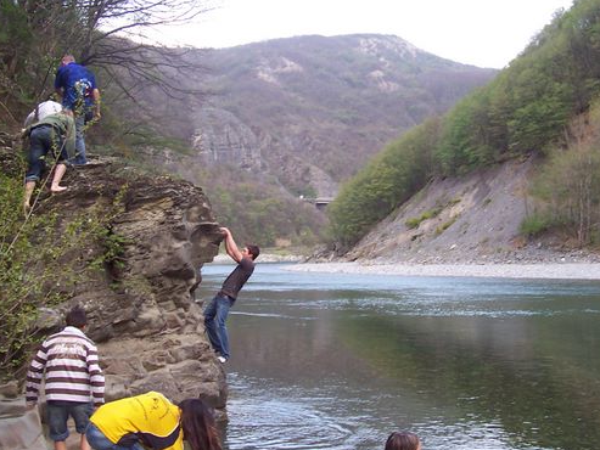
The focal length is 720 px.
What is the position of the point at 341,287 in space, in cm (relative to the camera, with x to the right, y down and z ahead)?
(303, 459, 5301)

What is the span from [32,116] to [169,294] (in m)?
3.71

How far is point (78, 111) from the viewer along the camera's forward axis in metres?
9.95

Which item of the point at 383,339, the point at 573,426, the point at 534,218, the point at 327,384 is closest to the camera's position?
the point at 573,426

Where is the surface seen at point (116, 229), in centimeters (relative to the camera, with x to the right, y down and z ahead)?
(-300, 7, 1178)

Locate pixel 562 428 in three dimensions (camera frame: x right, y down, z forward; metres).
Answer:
(3.98, 3.09, 11.02)

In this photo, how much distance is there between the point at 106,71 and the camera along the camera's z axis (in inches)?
827

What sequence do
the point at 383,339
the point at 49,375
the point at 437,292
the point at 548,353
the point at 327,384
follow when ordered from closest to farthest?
the point at 49,375 < the point at 327,384 < the point at 548,353 < the point at 383,339 < the point at 437,292

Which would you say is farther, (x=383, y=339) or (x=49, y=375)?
(x=383, y=339)

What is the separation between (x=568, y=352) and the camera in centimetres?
1833

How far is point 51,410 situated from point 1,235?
2.05m

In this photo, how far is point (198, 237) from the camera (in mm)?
12847

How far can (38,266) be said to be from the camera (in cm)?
920

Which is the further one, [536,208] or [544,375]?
[536,208]

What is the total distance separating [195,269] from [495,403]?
5849 mm

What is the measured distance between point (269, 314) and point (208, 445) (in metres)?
26.4

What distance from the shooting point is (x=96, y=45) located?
65.2 ft

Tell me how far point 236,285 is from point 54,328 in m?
3.45

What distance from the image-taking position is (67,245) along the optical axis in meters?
7.58

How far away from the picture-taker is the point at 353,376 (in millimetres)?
16143

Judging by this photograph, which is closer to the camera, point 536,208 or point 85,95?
point 85,95

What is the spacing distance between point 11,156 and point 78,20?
8431 mm

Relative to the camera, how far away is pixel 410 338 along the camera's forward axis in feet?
72.1
